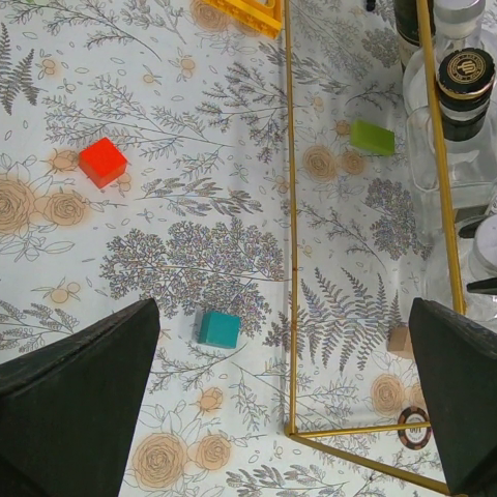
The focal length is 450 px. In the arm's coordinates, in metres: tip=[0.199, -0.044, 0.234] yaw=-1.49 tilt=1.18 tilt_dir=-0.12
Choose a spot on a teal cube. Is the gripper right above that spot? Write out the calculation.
Teal cube: pixel (220, 325)
Going straight down, the gripper lands at: (161, 345)
Gap right in the image ≈ 0.039 m
Gap up in the image ≈ 0.015 m
Image right, in the arm's axes = (cos(yaw), sin(yaw)) = (cos(-1.49), sin(-1.49)) = (0.081, -0.997)
Image up, in the arm's axes = (-sin(yaw), cos(yaw)) = (0.997, 0.081)
Move = gap right · image right + gap up · image up = 0.039 · (0.081, -0.997) + 0.015 · (0.997, 0.081) = (0.018, -0.038) m
Target = tip + move = (0.199, -0.044) + (0.018, -0.038) = (0.217, -0.082) m
Length of the move = √(0.018² + (-0.038)²) = 0.042 m
Lined up (within 0.02 m)? 0.042 ≥ 0.02, so no
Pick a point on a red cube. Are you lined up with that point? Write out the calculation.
Red cube: pixel (100, 159)
Going straight down, the gripper lands at: (161, 345)
Gap right in the image ≈ -0.059 m
Gap up in the image ≈ 0.135 m
Image right, in the arm's axes = (cos(yaw), sin(yaw)) = (cos(-1.49), sin(-1.49)) = (0.081, -0.997)
Image up, in the arm's axes = (-sin(yaw), cos(yaw)) = (0.997, 0.081)
Move = gap right · image right + gap up · image up = -0.059 · (0.081, -0.997) + 0.135 · (0.997, 0.081) = (0.130, 0.070) m
Target = tip + move = (0.199, -0.044) + (0.130, 0.070) = (0.329, 0.026) m
Length of the move = √(0.130² + 0.070²) = 0.148 m
Lined up (within 0.02 m)? 0.148 ≥ 0.02, so no
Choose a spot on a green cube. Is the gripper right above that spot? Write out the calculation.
Green cube: pixel (372, 139)
Going straight down, the gripper lands at: (161, 345)
Gap right in the image ≈ 0.206 m
Gap up in the image ≈ 0.225 m
Image right, in the arm's axes = (cos(yaw), sin(yaw)) = (cos(-1.49), sin(-1.49)) = (0.081, -0.997)
Image up, in the arm's axes = (-sin(yaw), cos(yaw)) = (0.997, 0.081)
Move = gap right · image right + gap up · image up = 0.206 · (0.081, -0.997) + 0.225 · (0.997, 0.081) = (0.241, -0.187) m
Target = tip + move = (0.199, -0.044) + (0.241, -0.187) = (0.440, -0.231) m
Length of the move = √(0.241² + (-0.187)²) = 0.305 m
Lined up (within 0.02 m)? 0.305 ≥ 0.02, so no
